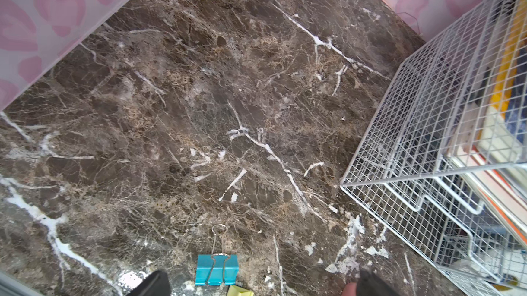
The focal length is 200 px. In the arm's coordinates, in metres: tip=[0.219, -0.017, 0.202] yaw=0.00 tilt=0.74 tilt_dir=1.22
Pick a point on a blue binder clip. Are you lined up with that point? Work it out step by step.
Blue binder clip: pixel (218, 267)
Where the gripper would land, going straight down: (222, 238)
Gap right in the image ≈ -0.006 m
Gap up in the image ≈ -0.029 m
Image right, in the arm's axes = (cos(yaw), sin(yaw)) = (cos(0.00), sin(0.00)) = (1.000, 0.000)
Image up, in the arm's axes = (-sin(yaw), cos(yaw)) = (0.000, 1.000)
Move = gap right × image right + gap up × image up = -0.006 × (1.000, 0.000) + (-0.029) × (0.000, 1.000) = (-0.006, -0.029) m
New position = tip + move = (0.219, -0.017) + (-0.006, -0.029) = (0.213, -0.046) m
Distance to move = √((-0.006)² + (-0.029)²) = 0.030 m
Lined up (within 0.02 m)? 0.030 ≥ 0.02, so no
